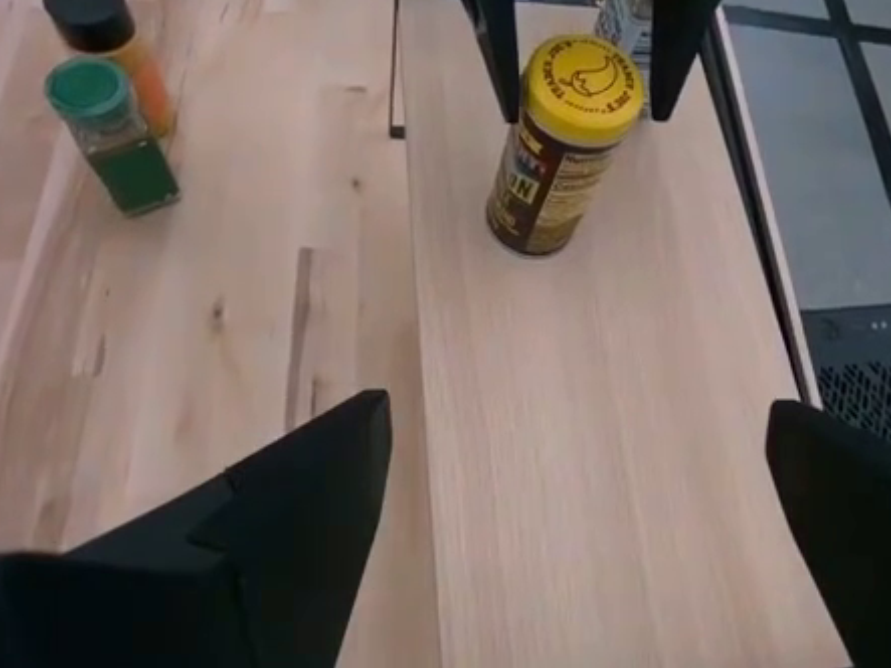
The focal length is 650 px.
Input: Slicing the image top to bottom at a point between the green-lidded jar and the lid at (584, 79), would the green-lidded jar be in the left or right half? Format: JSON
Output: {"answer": "left"}
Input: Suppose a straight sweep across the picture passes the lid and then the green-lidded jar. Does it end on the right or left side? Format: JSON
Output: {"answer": "left"}
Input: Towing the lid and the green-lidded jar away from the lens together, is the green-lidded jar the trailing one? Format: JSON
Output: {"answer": "no"}
